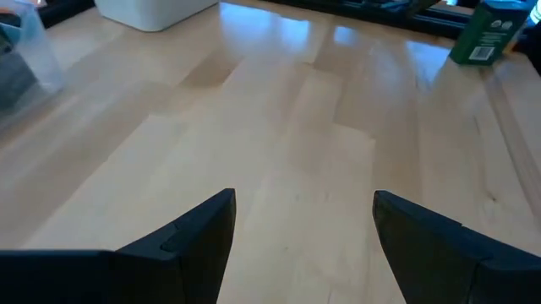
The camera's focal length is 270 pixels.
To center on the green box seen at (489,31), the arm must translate right.
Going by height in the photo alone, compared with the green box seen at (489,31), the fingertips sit lower.
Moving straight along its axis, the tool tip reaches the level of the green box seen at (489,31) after 0.306 m.
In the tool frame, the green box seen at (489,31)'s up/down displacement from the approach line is 0.088 m up.
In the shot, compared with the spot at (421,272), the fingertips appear higher.
